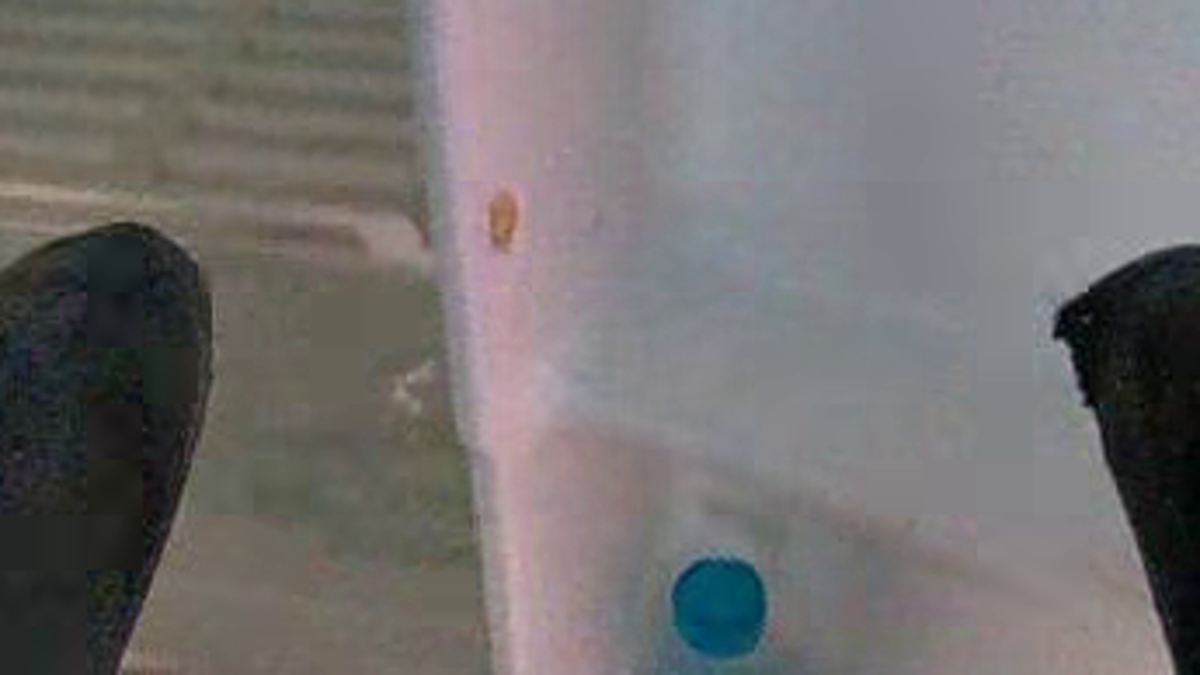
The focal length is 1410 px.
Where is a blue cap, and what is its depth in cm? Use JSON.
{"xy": [721, 593], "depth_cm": 44.0}
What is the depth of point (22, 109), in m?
0.705
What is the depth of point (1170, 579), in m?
0.091
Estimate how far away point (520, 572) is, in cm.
39.4
